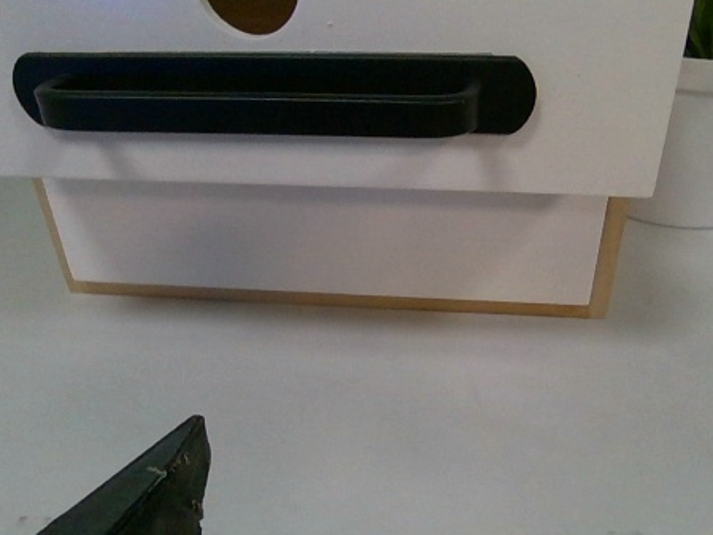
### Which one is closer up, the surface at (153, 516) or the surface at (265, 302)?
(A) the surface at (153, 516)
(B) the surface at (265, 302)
(A) the surface at (153, 516)

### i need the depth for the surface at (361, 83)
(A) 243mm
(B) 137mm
(A) 243mm

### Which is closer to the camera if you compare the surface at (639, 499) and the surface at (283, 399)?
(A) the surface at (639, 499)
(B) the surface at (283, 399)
(A) the surface at (639, 499)

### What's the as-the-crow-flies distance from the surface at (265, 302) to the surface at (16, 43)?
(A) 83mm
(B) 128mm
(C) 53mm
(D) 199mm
(D) 199mm

